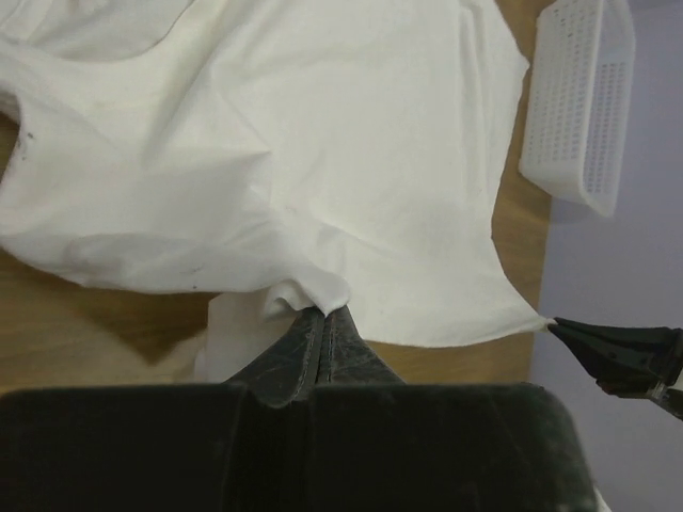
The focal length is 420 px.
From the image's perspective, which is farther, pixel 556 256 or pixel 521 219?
pixel 556 256

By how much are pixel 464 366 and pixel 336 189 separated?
1.193ft

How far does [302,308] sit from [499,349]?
0.639 meters

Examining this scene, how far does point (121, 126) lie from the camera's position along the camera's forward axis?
240 mm

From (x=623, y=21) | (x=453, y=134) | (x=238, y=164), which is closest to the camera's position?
(x=238, y=164)

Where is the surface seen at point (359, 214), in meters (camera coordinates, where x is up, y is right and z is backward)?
(0.045, 0.014, -0.400)

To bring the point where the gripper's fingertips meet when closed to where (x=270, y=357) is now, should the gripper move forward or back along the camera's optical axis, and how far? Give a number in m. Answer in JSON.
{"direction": "back", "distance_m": 0.057}

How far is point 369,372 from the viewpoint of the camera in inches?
3.24

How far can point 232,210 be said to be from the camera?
0.898 ft

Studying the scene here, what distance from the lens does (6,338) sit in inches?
8.26

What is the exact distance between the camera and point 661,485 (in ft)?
2.289

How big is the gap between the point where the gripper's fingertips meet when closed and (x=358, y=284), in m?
0.251

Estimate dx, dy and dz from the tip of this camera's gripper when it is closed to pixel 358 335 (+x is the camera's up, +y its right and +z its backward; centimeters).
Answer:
(-0.3, 0.9, 4.1)

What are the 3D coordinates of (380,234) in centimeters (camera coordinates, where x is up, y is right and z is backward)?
(2.8, 3.7, -42.7)

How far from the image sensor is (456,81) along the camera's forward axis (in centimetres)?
50.9

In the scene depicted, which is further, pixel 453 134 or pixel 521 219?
pixel 521 219

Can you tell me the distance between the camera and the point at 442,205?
1.679 ft

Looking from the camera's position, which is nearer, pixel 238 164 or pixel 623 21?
pixel 238 164

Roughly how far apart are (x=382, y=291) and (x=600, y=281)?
0.582m

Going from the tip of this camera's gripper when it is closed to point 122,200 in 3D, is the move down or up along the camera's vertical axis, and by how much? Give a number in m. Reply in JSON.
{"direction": "up", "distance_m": 0.052}

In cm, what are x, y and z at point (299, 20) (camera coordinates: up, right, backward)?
(19.0, -3.6, -32.6)

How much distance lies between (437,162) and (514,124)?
248mm

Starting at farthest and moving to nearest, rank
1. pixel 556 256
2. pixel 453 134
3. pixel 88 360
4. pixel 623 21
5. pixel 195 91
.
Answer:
1. pixel 556 256
2. pixel 623 21
3. pixel 453 134
4. pixel 195 91
5. pixel 88 360

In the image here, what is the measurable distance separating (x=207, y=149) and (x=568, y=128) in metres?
0.560

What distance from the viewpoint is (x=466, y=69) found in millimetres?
528

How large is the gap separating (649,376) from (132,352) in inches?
18.58

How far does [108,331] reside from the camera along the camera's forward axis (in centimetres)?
24.5
